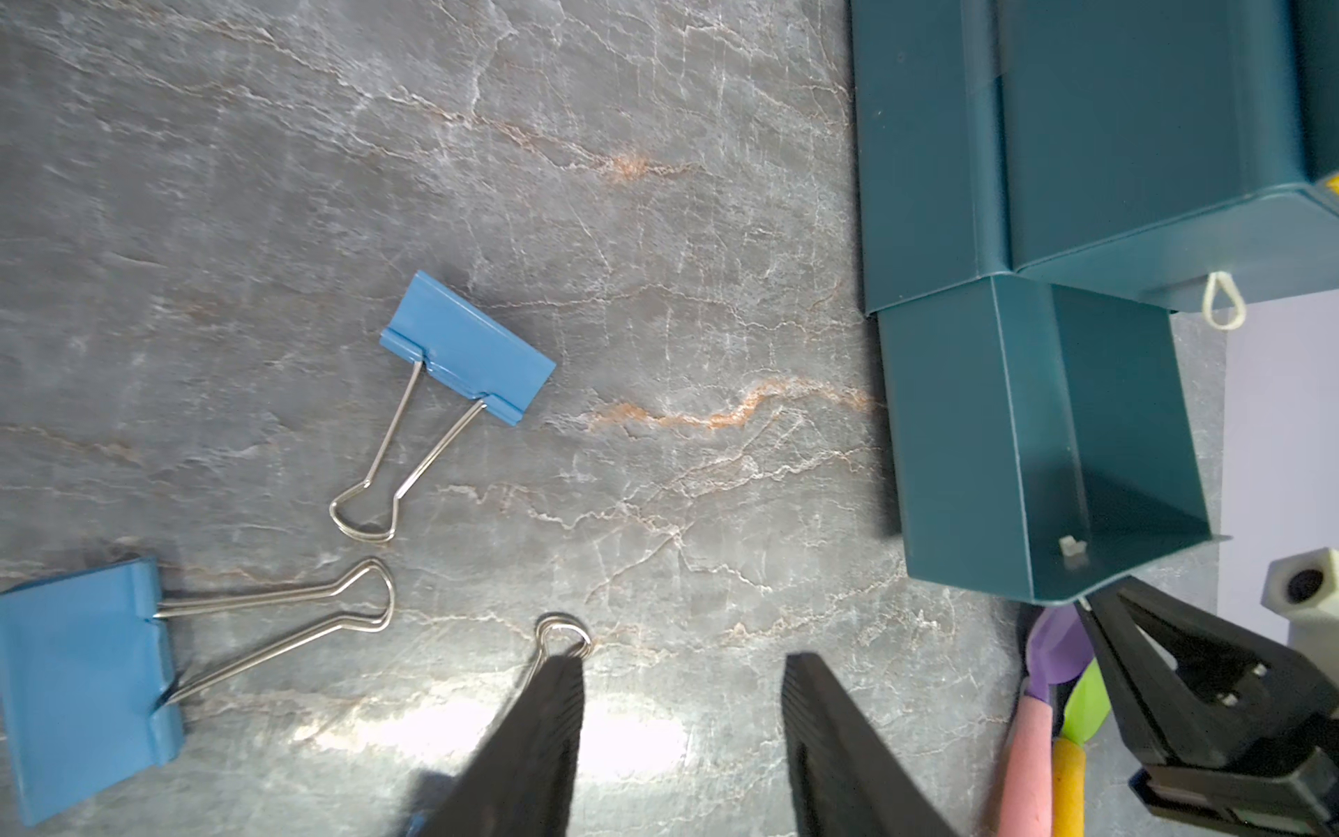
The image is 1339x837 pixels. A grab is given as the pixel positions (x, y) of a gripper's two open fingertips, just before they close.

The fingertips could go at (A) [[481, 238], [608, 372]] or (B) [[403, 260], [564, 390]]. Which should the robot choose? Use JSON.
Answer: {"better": "B", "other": "misses"}

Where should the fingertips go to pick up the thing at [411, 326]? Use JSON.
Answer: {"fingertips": [[392, 284], [539, 423]]}

